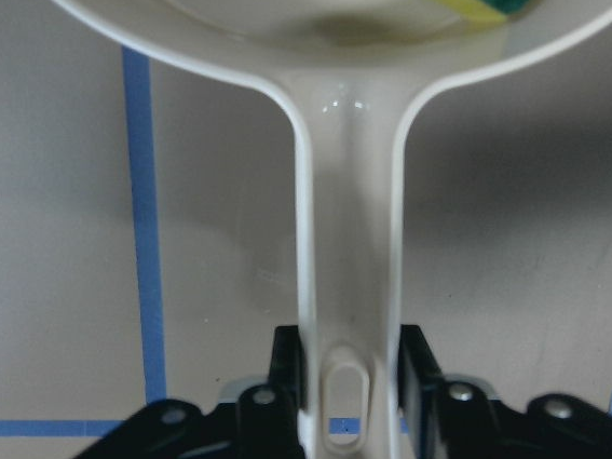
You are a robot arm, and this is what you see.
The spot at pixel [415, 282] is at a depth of 23.1 cm.
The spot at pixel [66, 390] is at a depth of 23.8 cm.
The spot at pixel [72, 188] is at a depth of 20.6 cm.
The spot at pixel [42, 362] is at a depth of 23.2 cm.
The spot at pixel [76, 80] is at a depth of 19.3 cm.
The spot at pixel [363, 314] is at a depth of 16.1 cm.
